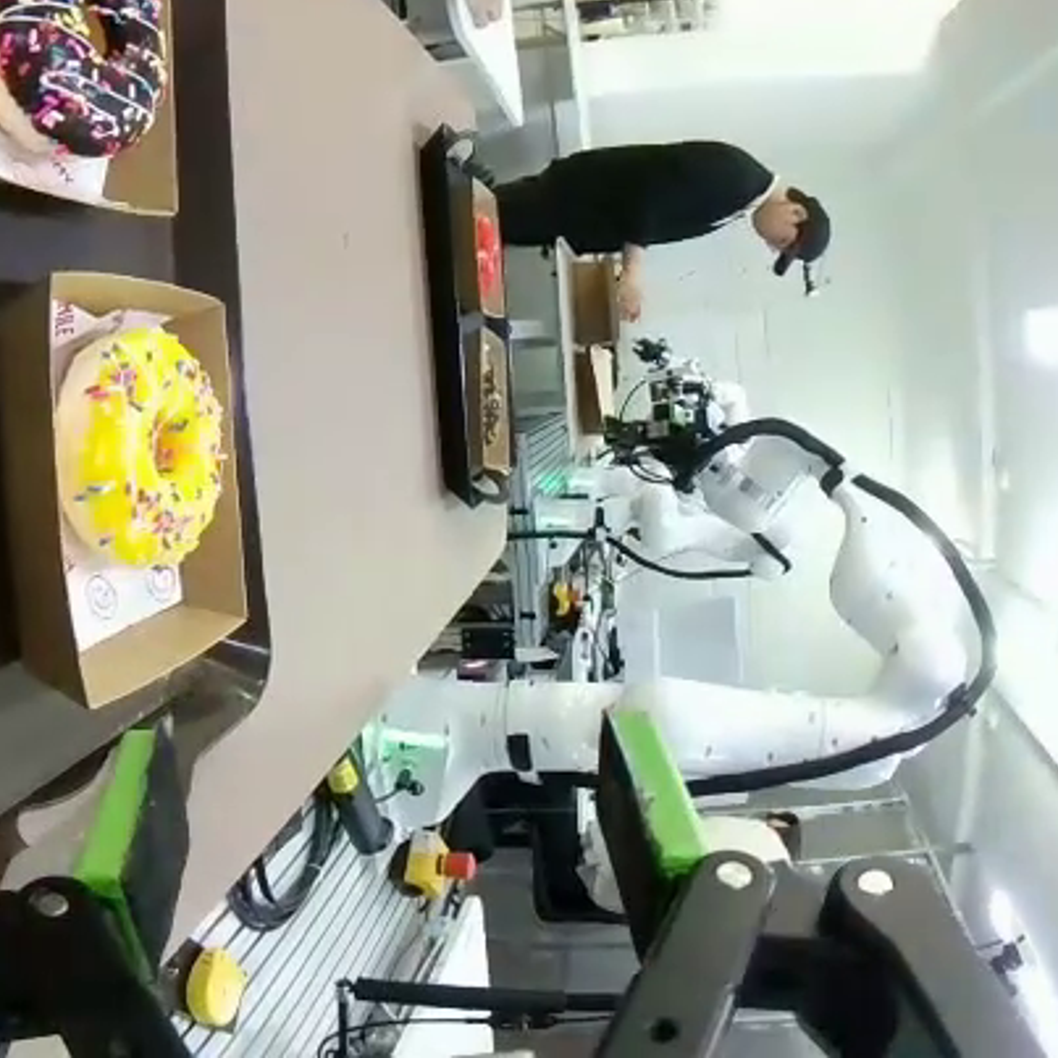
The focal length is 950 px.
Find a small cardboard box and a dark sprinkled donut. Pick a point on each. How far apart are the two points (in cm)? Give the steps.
Small cardboard box: pixel (95, 676), depth ≈ 33.2 cm
Dark sprinkled donut: pixel (90, 98), depth ≈ 30.2 cm
Offset across the image ≈ 20.5 cm
Depth offset = 33.2 - 30.2 = 3.0 cm
Total distance = sqrt(offset across the image^2 + depth offset^2) = sqrt(20.5^2 + 3.0^2) = 20.7 cm
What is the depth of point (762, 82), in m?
4.165
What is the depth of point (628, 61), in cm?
428.8
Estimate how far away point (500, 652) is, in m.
2.747
